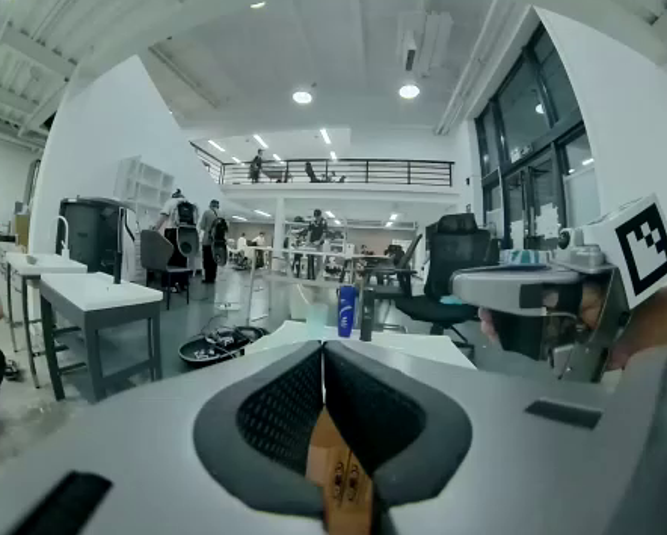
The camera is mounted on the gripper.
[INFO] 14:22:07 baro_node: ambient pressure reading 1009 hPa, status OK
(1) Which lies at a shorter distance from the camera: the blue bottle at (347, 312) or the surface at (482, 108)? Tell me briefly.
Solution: Looks like the blue bottle at (347, 312).
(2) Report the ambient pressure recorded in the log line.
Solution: The ambient pressure recorded is 1009 hPa.
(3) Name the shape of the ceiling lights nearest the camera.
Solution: Round discs
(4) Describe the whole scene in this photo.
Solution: A wide-angle view from behind a dark gripper looks out over a bright, white-walled workspace with tables, chairs and scattered equipment. Several people stand in the background, and a railed upper level runs across the far end. Tall dark-framed windows line the right side, where a hand holds a grey device with a black and white square marker.
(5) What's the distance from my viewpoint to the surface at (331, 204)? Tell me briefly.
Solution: Estimated at 6.39 metres.
